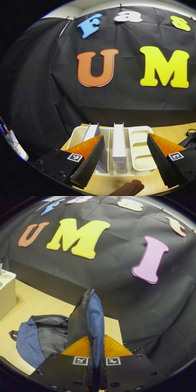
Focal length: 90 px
What distance is the white-spined book at (119, 147) from the camera at?
Answer:
17.9 centimeters
Find the distance between the spot at pixel (191, 111) and the camera.
Answer:
33.3 centimeters
The bookshelf at (138, 152) — depth?
Answer:
22.4 centimeters
How much distance separates the camera from the grey-blue book at (92, 133)?
Answer:
25.7 centimeters
Find which of the spot at pixel (115, 48) and the spot at pixel (155, 71) lies farther from the camera.
Answer:
The spot at pixel (115, 48)
